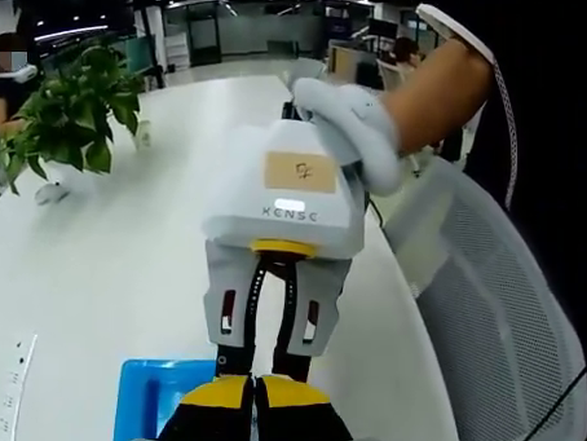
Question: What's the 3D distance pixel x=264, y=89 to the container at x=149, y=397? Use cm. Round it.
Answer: 129 cm

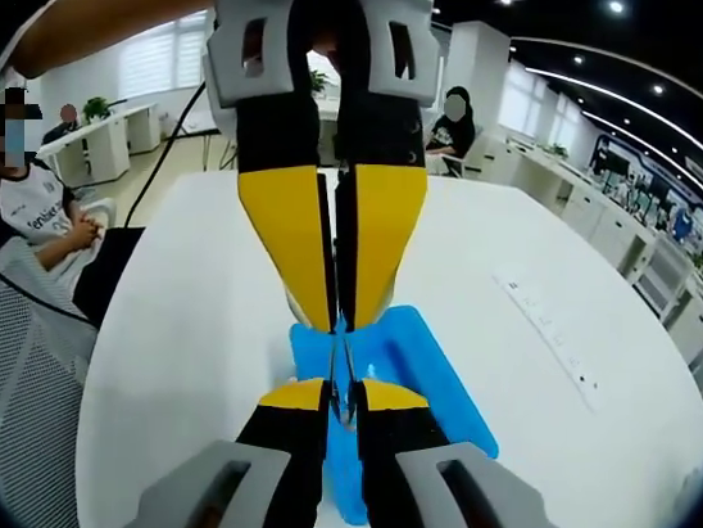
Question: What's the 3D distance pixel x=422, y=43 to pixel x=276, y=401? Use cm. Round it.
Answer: 13 cm

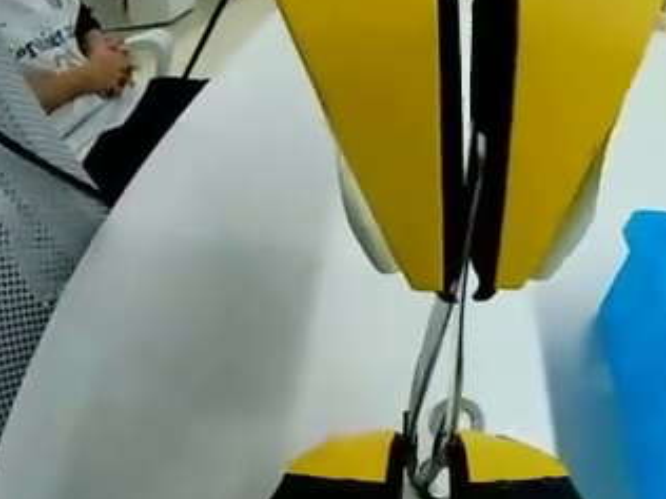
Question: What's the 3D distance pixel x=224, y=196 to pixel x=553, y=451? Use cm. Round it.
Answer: 19 cm

